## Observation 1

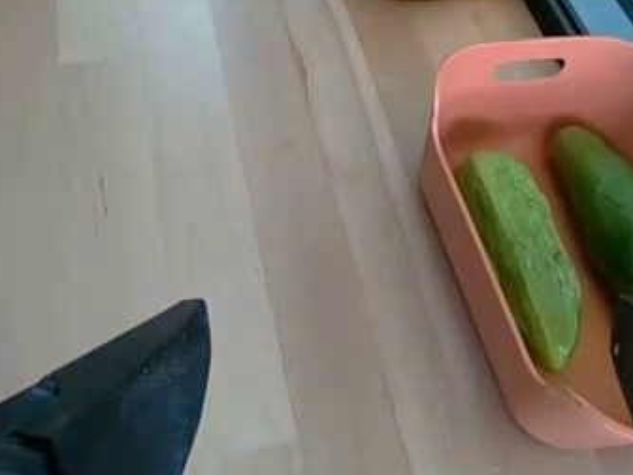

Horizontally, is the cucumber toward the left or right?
right
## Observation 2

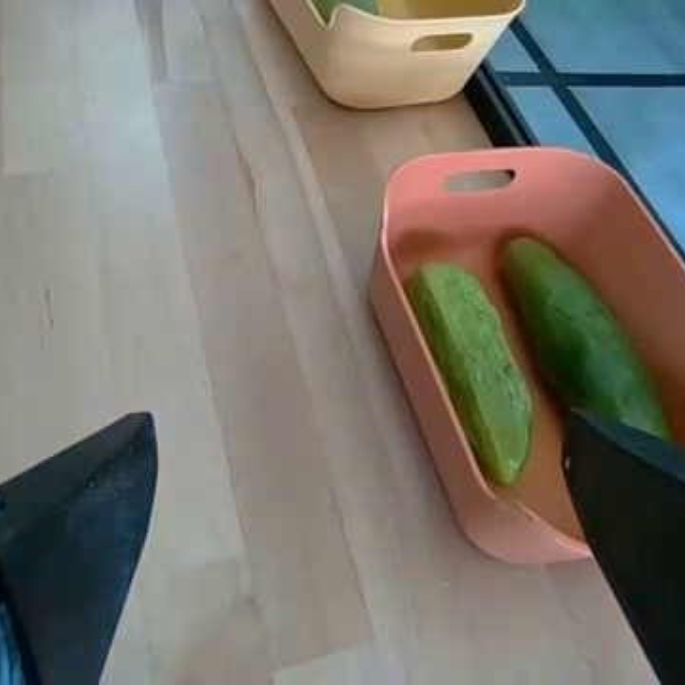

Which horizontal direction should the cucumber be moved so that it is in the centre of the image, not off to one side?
left
